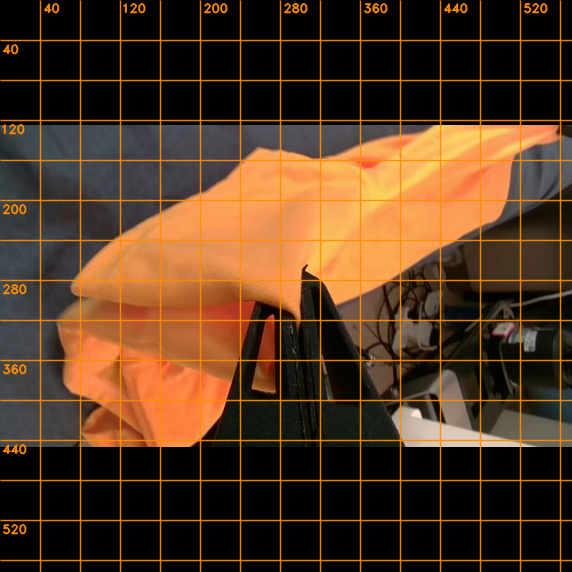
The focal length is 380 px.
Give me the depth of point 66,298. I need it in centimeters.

18.7 cm

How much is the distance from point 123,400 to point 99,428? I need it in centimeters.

3.6 cm

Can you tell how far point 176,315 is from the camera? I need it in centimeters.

14.9 cm

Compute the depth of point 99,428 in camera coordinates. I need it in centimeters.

21.5 cm

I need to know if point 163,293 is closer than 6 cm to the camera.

No

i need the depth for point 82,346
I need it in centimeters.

17.9 cm

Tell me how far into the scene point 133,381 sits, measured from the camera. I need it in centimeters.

18.8 cm

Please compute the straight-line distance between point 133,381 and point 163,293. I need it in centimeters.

7.3 cm

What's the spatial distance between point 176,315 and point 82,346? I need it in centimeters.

6.6 cm

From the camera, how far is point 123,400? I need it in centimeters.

19.8 cm

